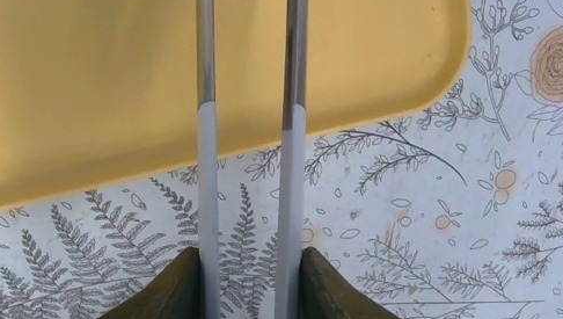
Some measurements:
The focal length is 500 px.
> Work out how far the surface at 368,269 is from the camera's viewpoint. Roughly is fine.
Roughly 273mm.
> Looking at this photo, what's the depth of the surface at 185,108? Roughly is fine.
The camera is 227mm from the surface at 185,108.
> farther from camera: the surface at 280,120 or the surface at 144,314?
I think the surface at 280,120.
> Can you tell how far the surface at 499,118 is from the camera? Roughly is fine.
Estimated at 274mm.
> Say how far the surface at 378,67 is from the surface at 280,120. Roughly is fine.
approx 54mm
